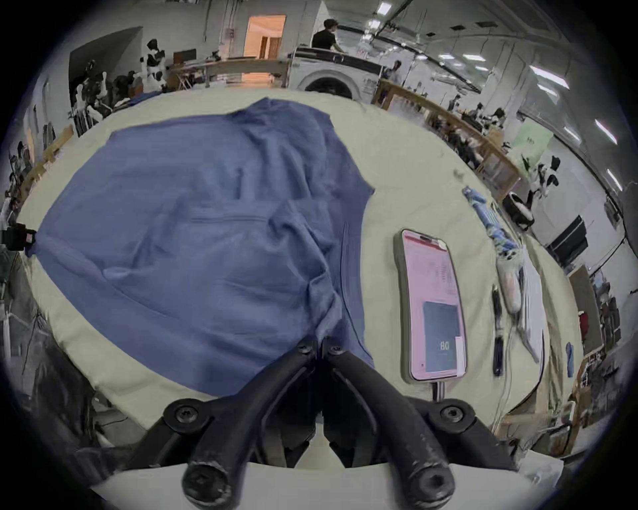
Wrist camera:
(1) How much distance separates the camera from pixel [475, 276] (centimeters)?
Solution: The range from the camera to pixel [475, 276] is 19.9 cm.
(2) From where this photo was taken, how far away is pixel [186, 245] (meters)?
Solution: The distance from the camera to pixel [186, 245] is 0.143 m.
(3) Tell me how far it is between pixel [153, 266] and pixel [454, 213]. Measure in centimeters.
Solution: The distance from pixel [153, 266] to pixel [454, 213] is 42.9 cm.
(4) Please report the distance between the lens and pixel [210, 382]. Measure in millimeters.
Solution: Looking through the camera, pixel [210, 382] is about 85 mm away.
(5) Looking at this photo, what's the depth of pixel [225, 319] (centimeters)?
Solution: Pixel [225, 319] sits 10.7 cm from the camera.
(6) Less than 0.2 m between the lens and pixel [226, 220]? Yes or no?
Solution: yes
